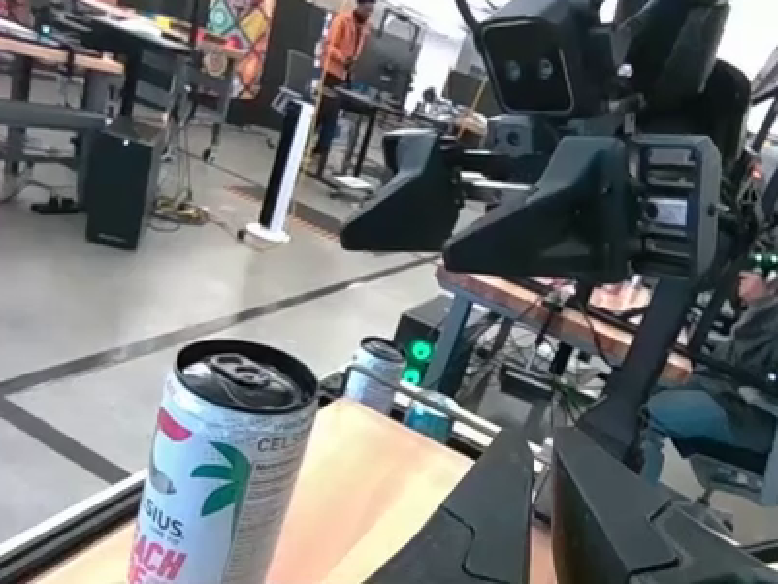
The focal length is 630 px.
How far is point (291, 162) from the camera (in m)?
4.32
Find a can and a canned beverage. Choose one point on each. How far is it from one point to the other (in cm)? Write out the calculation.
Can: pixel (379, 356), depth ≈ 67.2 cm
Canned beverage: pixel (235, 416), depth ≈ 22.1 cm
Offset across the image ≈ 2.6 cm
Depth offset = 67.2 - 22.1 = 45.1 cm
Distance = √(offset across the image² + depth offset²) = √(2.6² + 45.1²) = 45.2 cm
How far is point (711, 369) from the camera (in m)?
2.00
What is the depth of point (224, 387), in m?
0.23
